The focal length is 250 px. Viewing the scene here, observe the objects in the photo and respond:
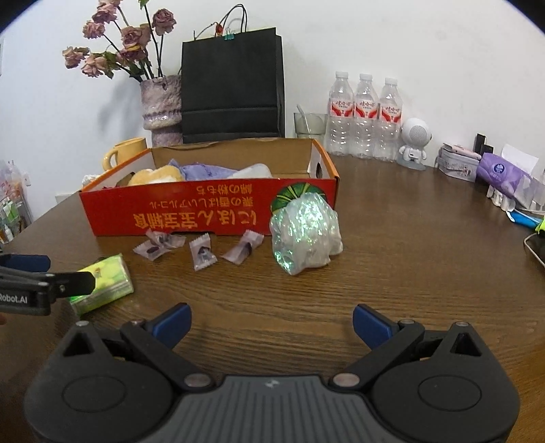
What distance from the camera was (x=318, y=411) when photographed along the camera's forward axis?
0.148ft

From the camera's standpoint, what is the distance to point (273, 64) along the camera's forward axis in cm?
46.3

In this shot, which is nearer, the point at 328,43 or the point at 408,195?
the point at 408,195

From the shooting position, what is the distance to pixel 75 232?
317 mm

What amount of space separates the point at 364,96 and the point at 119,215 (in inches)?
23.10

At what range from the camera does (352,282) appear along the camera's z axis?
22.6cm

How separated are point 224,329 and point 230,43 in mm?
613

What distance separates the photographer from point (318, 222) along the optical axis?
0.696 feet

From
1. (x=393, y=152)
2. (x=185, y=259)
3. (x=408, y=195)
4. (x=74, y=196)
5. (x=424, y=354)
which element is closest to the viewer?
(x=424, y=354)

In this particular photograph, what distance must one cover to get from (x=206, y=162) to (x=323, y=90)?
1.244ft

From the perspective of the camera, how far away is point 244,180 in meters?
0.250

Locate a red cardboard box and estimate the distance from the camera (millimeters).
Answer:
[177,212], 275 millimeters

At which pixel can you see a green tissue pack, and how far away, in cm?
(105, 284), 19.3 cm

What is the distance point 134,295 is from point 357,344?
0.654 ft

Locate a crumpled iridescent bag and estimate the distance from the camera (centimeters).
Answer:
(304,233), 20.7 centimeters

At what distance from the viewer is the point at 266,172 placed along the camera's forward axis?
0.322 metres

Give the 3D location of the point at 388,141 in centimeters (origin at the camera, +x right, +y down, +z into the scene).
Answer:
(29.9, -26.9, 57.4)

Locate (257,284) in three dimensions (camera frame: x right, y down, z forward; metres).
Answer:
(-0.015, 0.036, 0.227)

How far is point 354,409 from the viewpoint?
0.147ft

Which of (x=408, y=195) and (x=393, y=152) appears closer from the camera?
(x=408, y=195)
